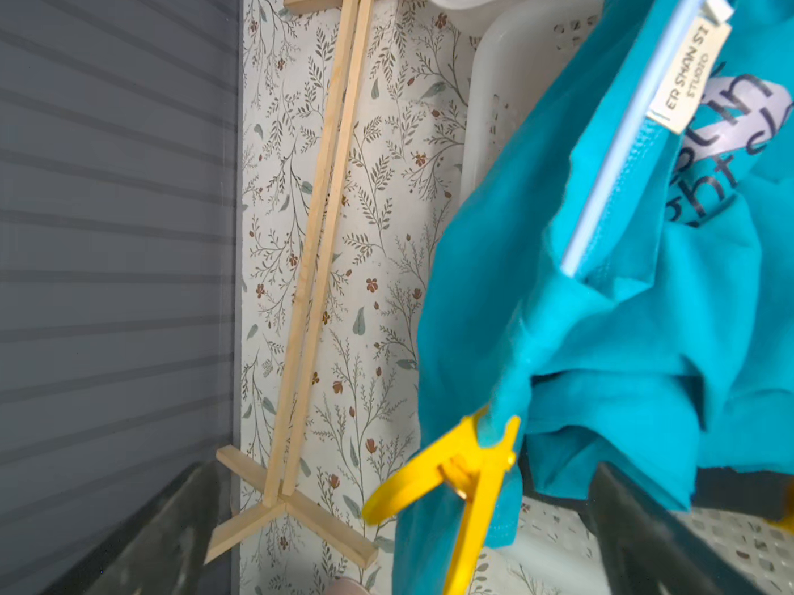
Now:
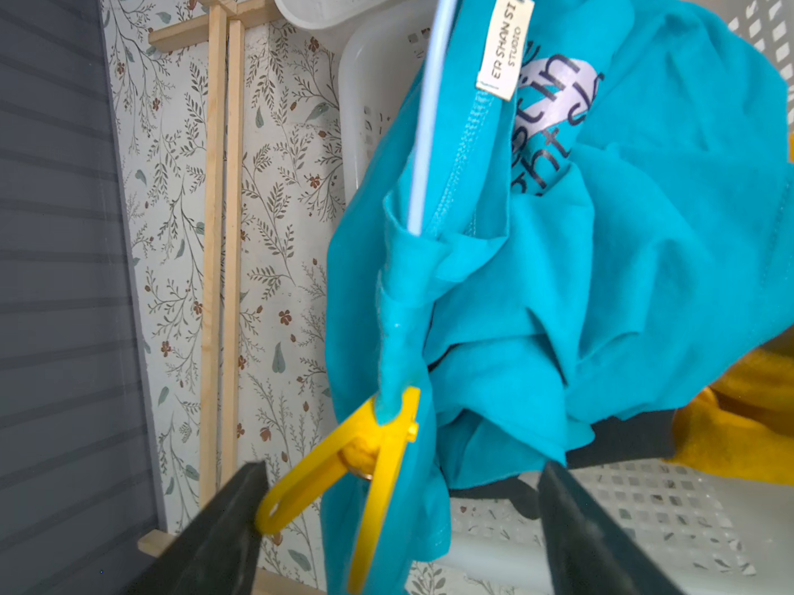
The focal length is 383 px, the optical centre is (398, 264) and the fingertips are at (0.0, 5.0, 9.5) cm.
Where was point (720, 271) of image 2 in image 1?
out of view
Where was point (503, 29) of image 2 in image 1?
[688, 55]
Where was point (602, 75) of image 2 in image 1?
out of view
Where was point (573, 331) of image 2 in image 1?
[727, 381]
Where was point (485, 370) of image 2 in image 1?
[614, 397]
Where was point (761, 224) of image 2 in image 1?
out of view
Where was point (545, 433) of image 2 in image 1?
[672, 472]
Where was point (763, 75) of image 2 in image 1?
out of view
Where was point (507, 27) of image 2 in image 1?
[693, 53]
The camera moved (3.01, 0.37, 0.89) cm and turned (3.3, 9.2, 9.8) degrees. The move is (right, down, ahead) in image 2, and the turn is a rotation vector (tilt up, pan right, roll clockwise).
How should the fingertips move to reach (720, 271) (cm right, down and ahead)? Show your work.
Same point in image 1: out of view, so can't triangulate
Depth ≈ 14.8 cm
Right of the camera = (x − centre x) × depth ÷ focal length = (720 − 398) × 14.8 ÷ 383 = 12.4 cm
Down from the camera = (y − centre y) × depth ÷ focal length = (271 − 264) × 14.8 ÷ 383 = 0.3 cm
Offset = (right, down, depth) − fingertips = (12.4, 0.3, 14.8) − (0.0, 5.0, 9.5) = (12.4, -4.7, 5.3) cm
Between the fingers? no
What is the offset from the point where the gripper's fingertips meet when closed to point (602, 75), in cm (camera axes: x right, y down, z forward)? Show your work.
Same point in image 1: out of view, so can't triangulate
Depth ≈ 16.7 cm
Right of the camera ≈ 8.9 cm
Down from the camera ≈ -7.8 cm
Offset = (right, down, depth) − fingertips = (8.9, -7.8, 16.7) − (0.0, 5.0, 9.5) = (8.9, -12.8, 7.2) cm
Between the fingers? no
